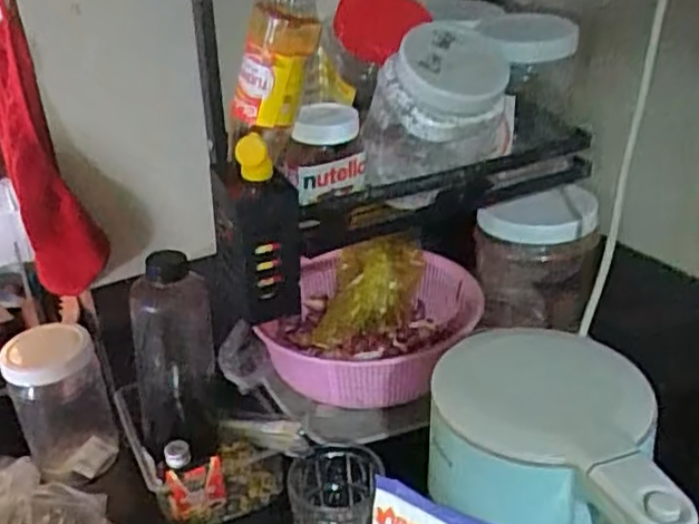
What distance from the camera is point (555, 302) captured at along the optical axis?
747 mm

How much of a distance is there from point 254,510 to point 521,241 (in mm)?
368

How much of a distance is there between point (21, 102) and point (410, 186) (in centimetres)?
35.2

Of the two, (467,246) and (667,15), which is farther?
(467,246)

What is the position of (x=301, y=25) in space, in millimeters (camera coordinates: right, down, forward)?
(-36, -175, 544)

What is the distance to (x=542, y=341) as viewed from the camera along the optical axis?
0.49 metres

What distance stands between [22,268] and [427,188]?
71.0cm

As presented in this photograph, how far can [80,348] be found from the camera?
2.429 feet

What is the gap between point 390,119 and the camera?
60.8 centimetres

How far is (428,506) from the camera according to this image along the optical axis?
45.8cm

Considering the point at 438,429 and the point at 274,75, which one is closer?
the point at 438,429

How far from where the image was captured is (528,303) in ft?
2.47

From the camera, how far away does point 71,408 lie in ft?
2.49

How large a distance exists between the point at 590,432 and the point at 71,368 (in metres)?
0.52

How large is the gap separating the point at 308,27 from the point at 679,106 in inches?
11.91

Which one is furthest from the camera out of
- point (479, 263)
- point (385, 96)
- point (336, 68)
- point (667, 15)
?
point (479, 263)

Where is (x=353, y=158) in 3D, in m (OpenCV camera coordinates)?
(0.004, -0.088, 0.631)

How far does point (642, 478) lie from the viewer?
1.256 feet

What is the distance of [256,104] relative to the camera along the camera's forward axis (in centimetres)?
58.0

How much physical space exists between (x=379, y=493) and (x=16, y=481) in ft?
1.37

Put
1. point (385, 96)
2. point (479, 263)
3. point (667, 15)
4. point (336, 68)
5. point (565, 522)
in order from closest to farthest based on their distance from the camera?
1. point (565, 522)
2. point (667, 15)
3. point (385, 96)
4. point (336, 68)
5. point (479, 263)

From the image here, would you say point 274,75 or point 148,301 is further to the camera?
point 148,301

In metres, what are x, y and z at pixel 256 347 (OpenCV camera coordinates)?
(-0.100, 0.092, 0.788)
